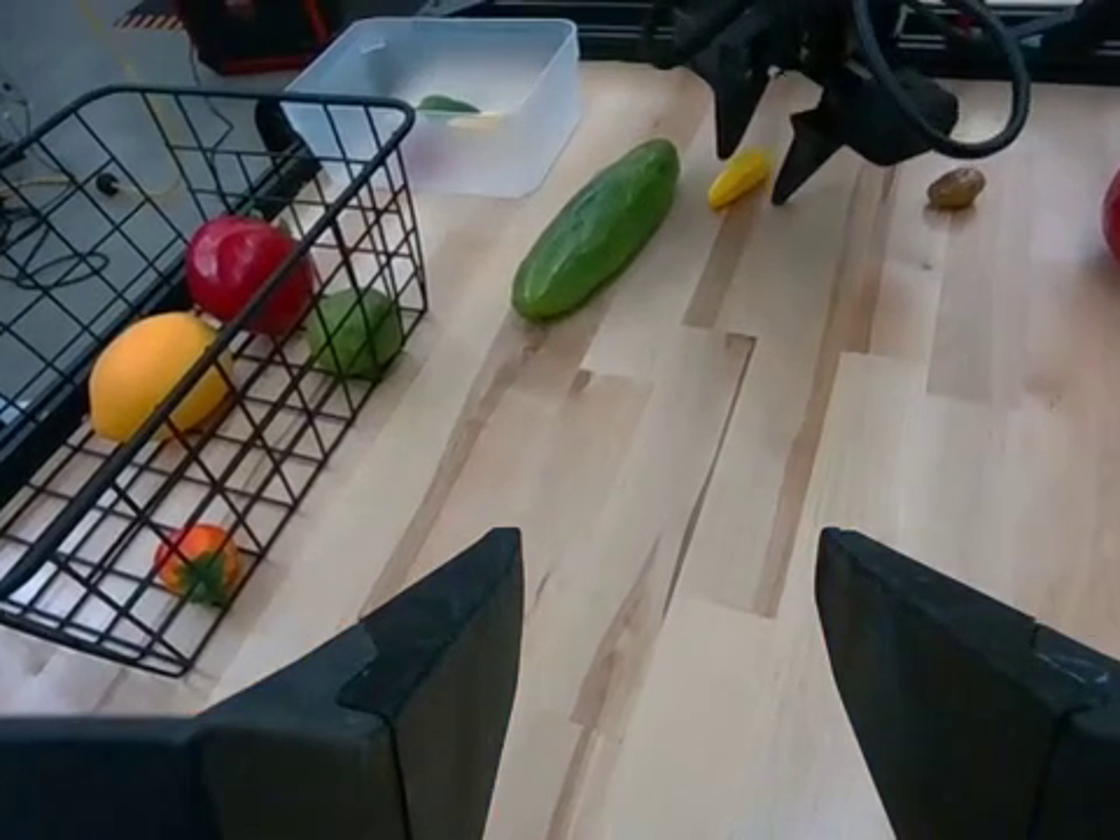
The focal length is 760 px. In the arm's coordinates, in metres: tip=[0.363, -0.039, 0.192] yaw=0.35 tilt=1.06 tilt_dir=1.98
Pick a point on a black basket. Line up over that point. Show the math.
Black basket: pixel (24, 514)
Spot straight below the gripper: below the picture
Offset right in the picture ≈ -0.344 m
Offset up in the picture ≈ 0.166 m
Picture right, in the arm's axes = (cos(yaw), sin(yaw)) = (cos(0.35), sin(0.35)) = (0.939, 0.343)
Picture up, in the arm's axes = (-sin(yaw), cos(yaw)) = (-0.343, 0.939)
Move = offset right × picture right + offset up × picture up = -0.344 × (0.939, 0.343) + 0.166 × (-0.343, 0.939) = (-0.380, 0.038) m
Goal = tip + move = (0.363, -0.039) + (-0.380, 0.038) = (-0.017, -0.001) m
Length of the move = √((-0.380)² + 0.038²) = 0.382 m
Already lined up (within 0.02 m)? 0.382 ≥ 0.02, so no
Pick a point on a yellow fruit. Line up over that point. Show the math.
Yellow fruit: pixel (745, 173)
Spot straight below the gripper: below the picture
Offset right in the picture ≈ 0.061 m
Offset up in the picture ≈ 0.377 m
Picture right, in the arm's axes = (cos(yaw), sin(yaw)) = (cos(0.35), sin(0.35)) = (0.939, 0.343)
Picture up, in the arm's axes = (-sin(yaw), cos(yaw)) = (-0.343, 0.939)
Move = offset right × picture right + offset up × picture up = 0.061 × (0.939, 0.343) + 0.377 × (-0.343, 0.939) = (-0.072, 0.375) m
Goal = tip + move = (0.363, -0.039) + (-0.072, 0.375) = (0.291, 0.336) m
Length of the move = √((-0.072)² + 0.375²) = 0.382 m
Already lined up (within 0.02 m)? 0.382 ≥ 0.02, so no
